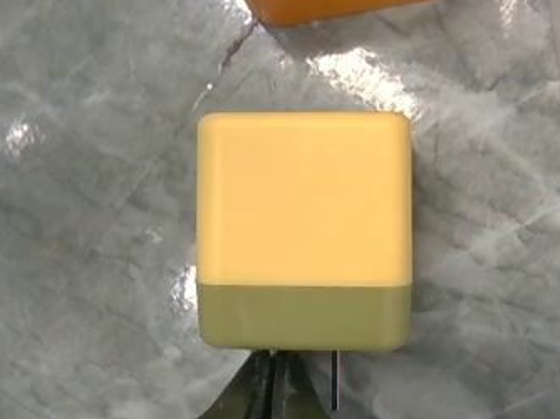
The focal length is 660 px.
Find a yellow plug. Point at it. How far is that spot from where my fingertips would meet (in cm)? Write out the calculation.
Where the fingertips would meet: at (273, 370), depth ~ 14.9 cm
Yellow plug: at (305, 223), depth ~ 12.3 cm
Ahead = object depth - fingertip depth = 12.3 - 14.9 = -2.6 cm
Right of the fingertips ~ 0.7 cm
Down from the fingertips ~ -3.0 cm
Total distance = sqrt(ahead**2 + right**2 + down**2) = sqrt((-2.6)**2 + 0.7**2 + (-3.0)**2) = 4.0 cm
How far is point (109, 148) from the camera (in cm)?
15.9
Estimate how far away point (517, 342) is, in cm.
14.4
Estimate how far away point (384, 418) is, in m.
0.15
